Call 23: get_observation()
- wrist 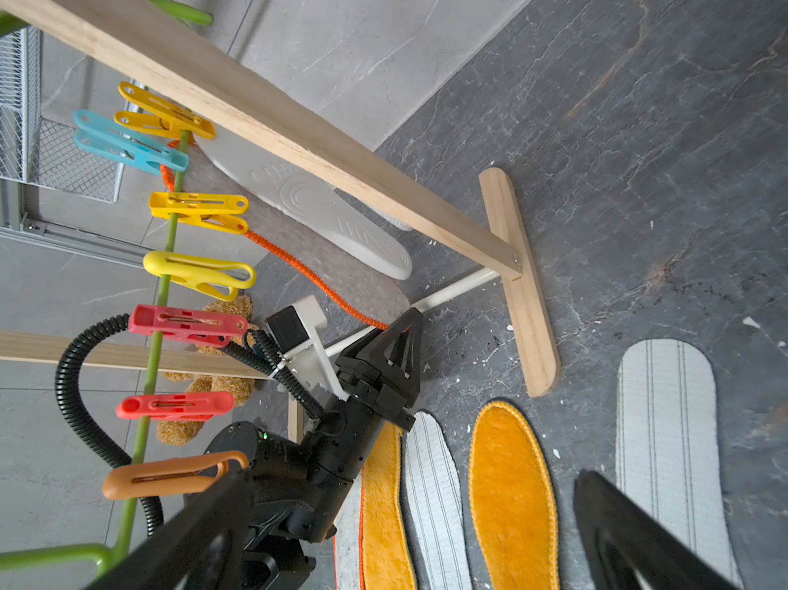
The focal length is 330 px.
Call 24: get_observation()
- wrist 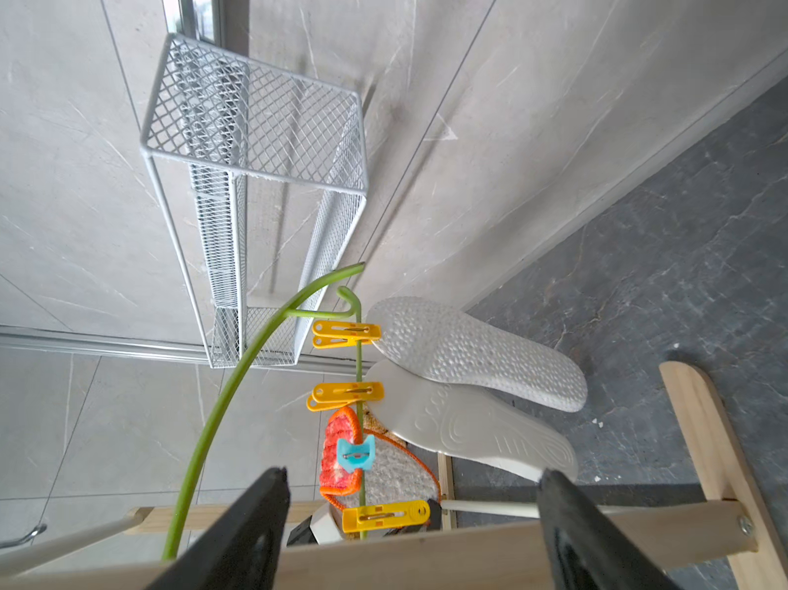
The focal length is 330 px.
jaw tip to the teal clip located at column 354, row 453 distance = 0.165 metres
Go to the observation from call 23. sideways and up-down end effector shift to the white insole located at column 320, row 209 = left by 0.090 metres, then up by 0.020 metres
